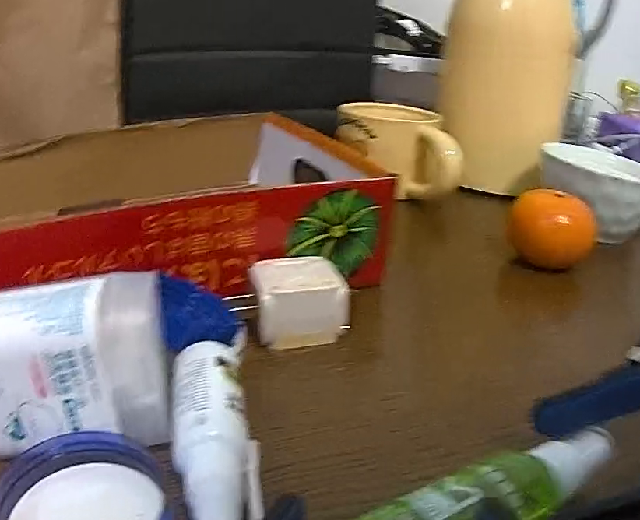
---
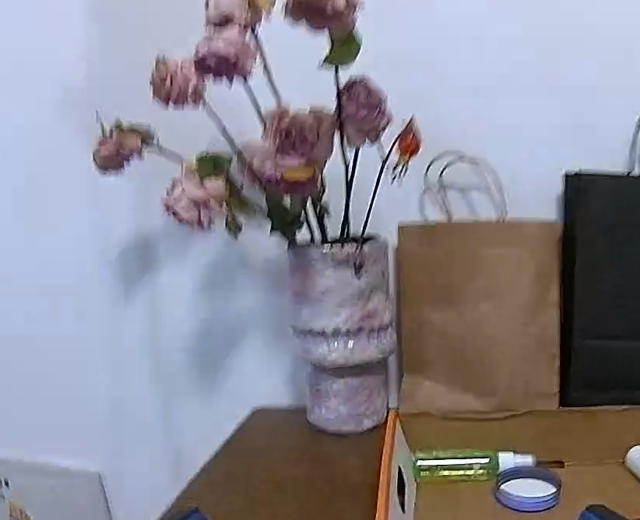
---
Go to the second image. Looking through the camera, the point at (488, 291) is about 27.4in away.
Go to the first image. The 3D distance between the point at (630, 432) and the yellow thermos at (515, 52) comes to 15.6in.
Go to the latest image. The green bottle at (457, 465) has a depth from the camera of 22.0in.
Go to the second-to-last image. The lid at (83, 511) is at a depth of 7.2in.
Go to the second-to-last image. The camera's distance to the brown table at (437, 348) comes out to 11.7in.
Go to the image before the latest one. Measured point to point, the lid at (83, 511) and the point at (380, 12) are 22.6in apart.
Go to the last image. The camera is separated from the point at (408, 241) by 29.5in.
